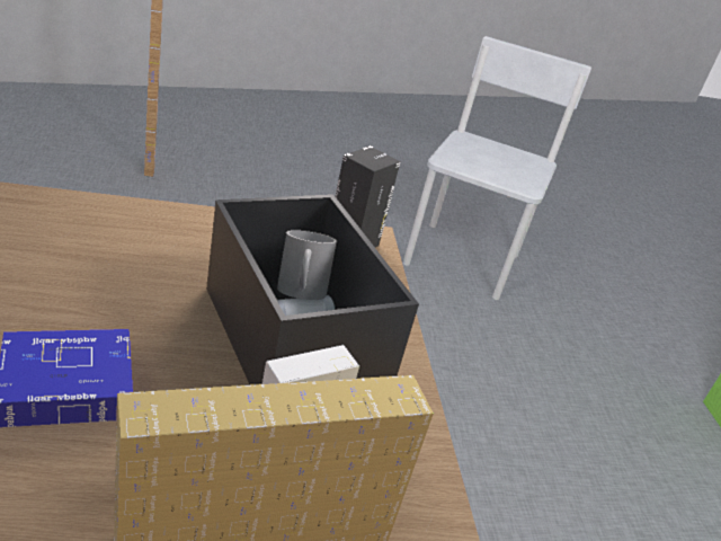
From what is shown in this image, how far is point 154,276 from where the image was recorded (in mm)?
1209

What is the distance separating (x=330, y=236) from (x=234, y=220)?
16.4cm

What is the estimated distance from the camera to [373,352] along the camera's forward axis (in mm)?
1015

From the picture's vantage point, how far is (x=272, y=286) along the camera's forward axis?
49.11 inches

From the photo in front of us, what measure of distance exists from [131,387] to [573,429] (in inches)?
69.83

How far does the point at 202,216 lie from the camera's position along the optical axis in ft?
4.58

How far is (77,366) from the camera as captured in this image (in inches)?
37.07

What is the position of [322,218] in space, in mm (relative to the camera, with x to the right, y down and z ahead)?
(-63, -87, 1218)

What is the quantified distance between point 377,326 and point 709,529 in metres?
1.64

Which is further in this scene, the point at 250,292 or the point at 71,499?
the point at 250,292

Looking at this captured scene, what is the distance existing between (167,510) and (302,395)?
0.570ft

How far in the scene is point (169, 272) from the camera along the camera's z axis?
1227mm

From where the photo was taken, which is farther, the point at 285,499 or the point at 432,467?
the point at 432,467

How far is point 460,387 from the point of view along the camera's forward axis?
2.43 m

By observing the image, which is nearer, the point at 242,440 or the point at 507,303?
the point at 242,440

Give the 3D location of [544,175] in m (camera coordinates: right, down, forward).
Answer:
(0.704, -0.365, 2.851)

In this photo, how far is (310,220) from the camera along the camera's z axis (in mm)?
1210
